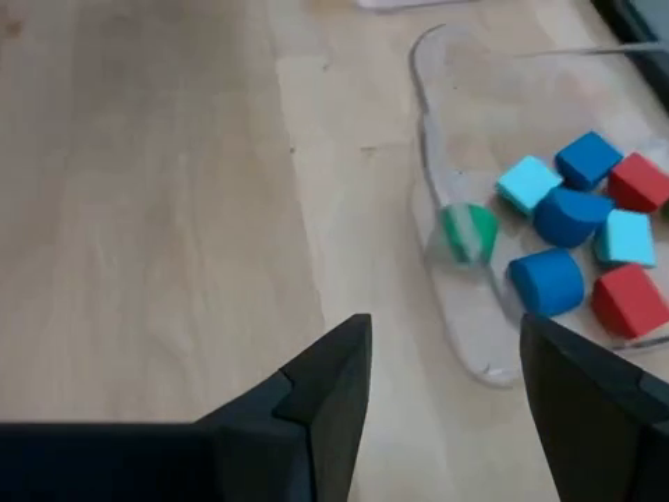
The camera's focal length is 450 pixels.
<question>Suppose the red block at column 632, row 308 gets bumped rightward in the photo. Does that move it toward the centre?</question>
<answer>no</answer>
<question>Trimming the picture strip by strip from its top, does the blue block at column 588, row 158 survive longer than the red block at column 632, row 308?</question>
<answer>no</answer>
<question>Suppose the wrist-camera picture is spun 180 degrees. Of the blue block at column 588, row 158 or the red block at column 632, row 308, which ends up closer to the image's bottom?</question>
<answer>the blue block</answer>
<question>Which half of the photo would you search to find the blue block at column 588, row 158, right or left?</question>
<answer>right</answer>
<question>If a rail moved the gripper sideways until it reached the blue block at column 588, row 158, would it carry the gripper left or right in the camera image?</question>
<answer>right</answer>
